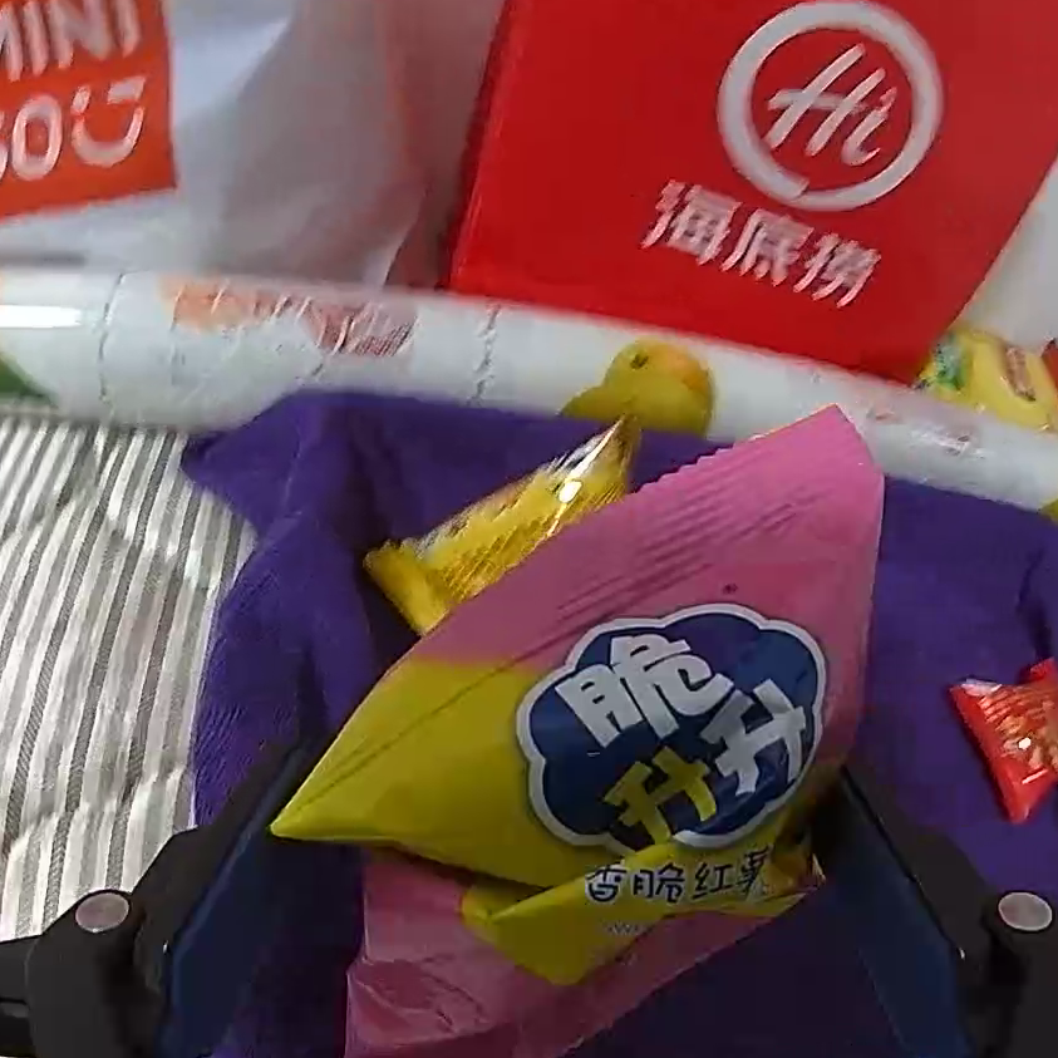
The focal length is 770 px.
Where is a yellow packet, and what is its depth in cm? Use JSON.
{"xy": [424, 577], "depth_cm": 21.5}
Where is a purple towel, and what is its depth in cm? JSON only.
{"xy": [975, 582], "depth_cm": 30.4}
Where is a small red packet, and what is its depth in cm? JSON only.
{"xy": [1024, 724], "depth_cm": 23.5}
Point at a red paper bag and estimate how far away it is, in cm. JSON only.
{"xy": [795, 62], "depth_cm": 21.4}
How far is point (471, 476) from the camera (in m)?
0.24
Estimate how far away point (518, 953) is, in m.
0.09
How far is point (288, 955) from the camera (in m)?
0.12
